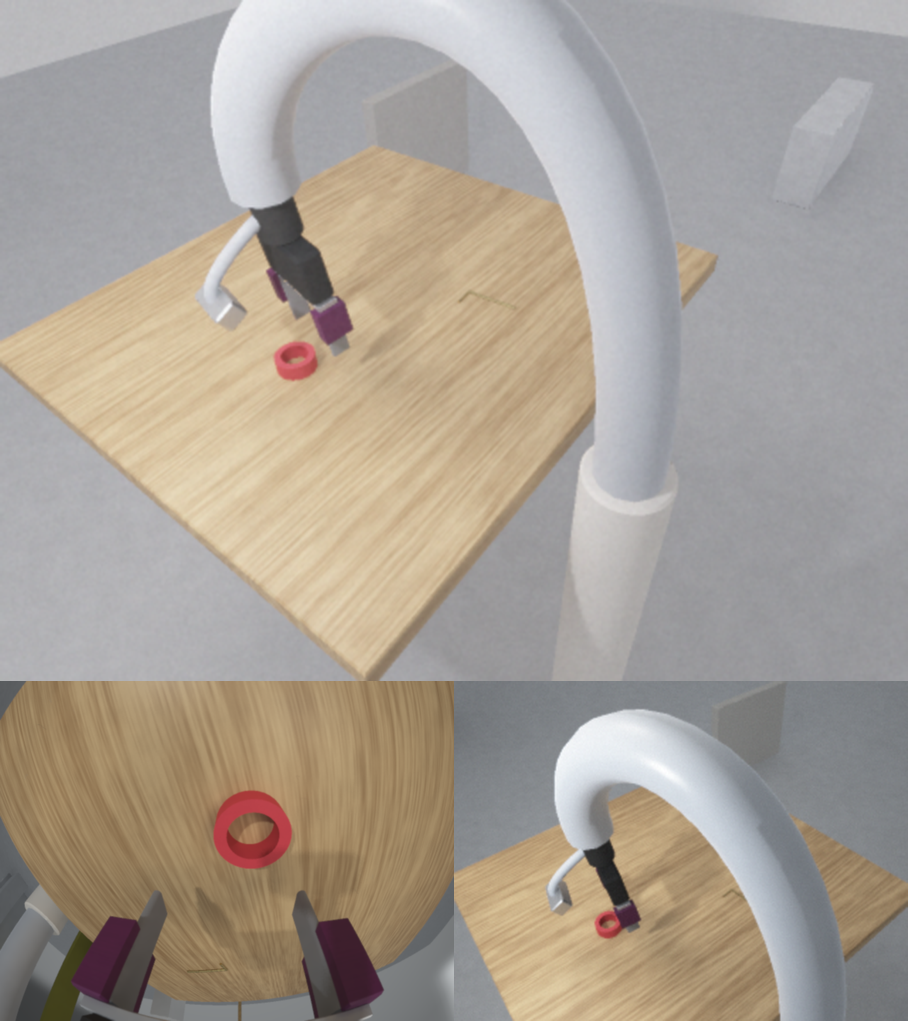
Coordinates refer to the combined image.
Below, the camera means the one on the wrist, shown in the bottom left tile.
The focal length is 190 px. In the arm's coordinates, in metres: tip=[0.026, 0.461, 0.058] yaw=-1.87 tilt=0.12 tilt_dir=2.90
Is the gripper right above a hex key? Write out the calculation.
Hex key: at (210, 970)
Going straight down, the gripper lands at: (229, 863)
Error right in the picture: about -0.035 m
Error up in the picture: about -0.215 m
Picture right, in the arm's axes = (cos(yaw), sin(yaw)) = (cos(-1.87), sin(-1.87)) = (-0.295, -0.956)
Picture up, in the arm's axes = (-sin(yaw), cos(yaw)) = (0.956, -0.295)
Move = error right * picture right + error up * picture up = -0.035 * (-0.295, -0.956) + (-0.215) * (0.956, -0.295) = (-0.195, 0.097) m
New position = tip + move = (0.026, 0.461) + (-0.195, 0.097) = (-0.169, 0.558) m
Distance to move = sqrt((-0.195)^2 + 0.097^2) = 0.218 m
Lined up (within 0.02 m)? 0.218 >= 0.02, so no
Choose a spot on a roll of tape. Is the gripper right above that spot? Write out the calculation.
Roll of tape: at (256, 851)
Going straight down, the gripper lands at: (229, 863)
Error right in the picture: about 0.019 m
Error up in the picture: about 0.017 m
Picture right, in the arm's axes = (cos(yaw), sin(yaw)) = (cos(-1.87), sin(-1.87)) = (-0.295, -0.956)
Picture up, in the arm's axes = (-sin(yaw), cos(yaw)) = (0.956, -0.295)
Move = error right * picture right + error up * picture up = 0.019 * (-0.295, -0.956) + 0.017 * (0.956, -0.295) = (0.011, -0.023) m
New position = tip + move = (0.026, 0.461) + (0.011, -0.023) = (0.037, 0.438) m
Distance to move = sqrt(0.011^2 + (-0.023)^2) = 0.025 m
Lined up (within 0.02 m)? 0.025 >= 0.02, so no
